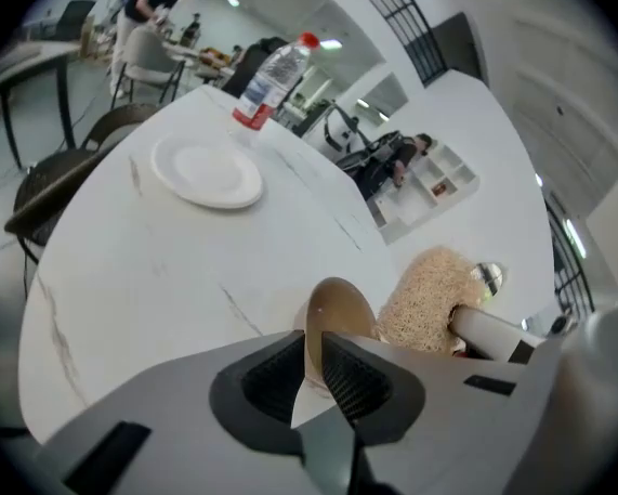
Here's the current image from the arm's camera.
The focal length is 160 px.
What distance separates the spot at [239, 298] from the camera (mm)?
141 millimeters.
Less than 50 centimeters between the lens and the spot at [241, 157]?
Yep.
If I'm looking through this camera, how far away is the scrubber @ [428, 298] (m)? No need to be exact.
0.10 meters.
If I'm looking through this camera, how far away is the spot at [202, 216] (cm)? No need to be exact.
16 centimeters.
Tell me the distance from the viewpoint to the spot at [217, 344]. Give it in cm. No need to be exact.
11 centimeters.
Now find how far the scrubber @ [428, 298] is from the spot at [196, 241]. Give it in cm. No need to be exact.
20 centimeters.
